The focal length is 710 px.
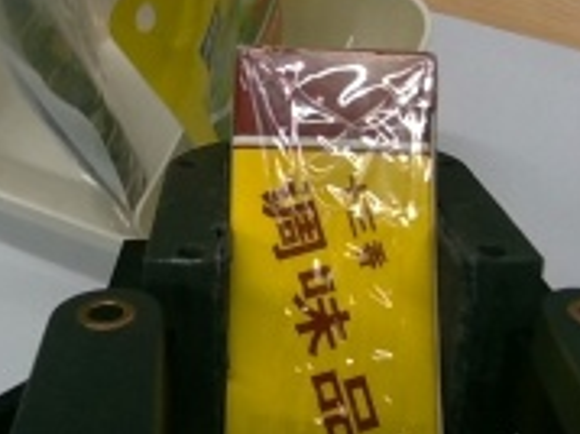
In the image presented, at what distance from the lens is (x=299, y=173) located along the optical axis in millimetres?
88

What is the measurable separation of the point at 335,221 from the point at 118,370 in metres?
0.034

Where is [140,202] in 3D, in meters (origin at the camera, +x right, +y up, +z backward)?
(-0.067, 0.007, -0.314)

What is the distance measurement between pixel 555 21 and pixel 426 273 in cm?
40.4

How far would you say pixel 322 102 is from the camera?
0.089 meters

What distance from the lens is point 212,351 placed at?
0.081m

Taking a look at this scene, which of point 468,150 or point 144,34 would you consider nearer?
point 144,34

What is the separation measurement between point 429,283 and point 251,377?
0.024 m

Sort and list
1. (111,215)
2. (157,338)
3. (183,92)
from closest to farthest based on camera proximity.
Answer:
(157,338) → (183,92) → (111,215)

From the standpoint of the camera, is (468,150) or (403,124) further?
(468,150)

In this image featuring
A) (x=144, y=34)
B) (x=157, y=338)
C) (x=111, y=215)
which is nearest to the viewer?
(x=157, y=338)

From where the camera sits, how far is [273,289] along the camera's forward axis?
86 mm

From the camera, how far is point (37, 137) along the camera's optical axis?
38.5 cm

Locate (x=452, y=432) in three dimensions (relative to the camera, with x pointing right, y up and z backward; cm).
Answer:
(1.9, -2.5, -8.6)

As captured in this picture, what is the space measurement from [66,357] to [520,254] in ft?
0.162

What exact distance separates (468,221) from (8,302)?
310 millimetres

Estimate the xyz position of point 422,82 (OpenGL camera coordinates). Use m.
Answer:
(0.017, 0.017, -0.090)

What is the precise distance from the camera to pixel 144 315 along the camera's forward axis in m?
0.074

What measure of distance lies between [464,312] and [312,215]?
0.83 inches

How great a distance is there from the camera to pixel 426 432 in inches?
3.33

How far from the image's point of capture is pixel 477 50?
0.406 meters

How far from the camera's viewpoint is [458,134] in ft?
1.252
